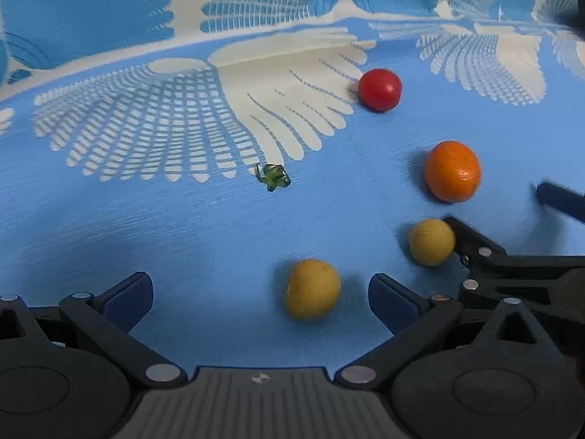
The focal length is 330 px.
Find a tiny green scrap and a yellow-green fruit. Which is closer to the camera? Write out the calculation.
Tiny green scrap: pixel (273, 176), depth ≈ 18.9 cm
Yellow-green fruit: pixel (313, 284), depth ≈ 14.2 cm
Compare the depths: 14.2 < 18.9
Closer: yellow-green fruit
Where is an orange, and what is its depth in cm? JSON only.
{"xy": [452, 170], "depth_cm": 17.2}
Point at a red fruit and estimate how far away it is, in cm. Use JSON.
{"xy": [380, 87], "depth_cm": 21.0}
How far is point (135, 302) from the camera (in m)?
0.117
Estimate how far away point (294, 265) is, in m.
0.165
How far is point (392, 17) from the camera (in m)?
0.283
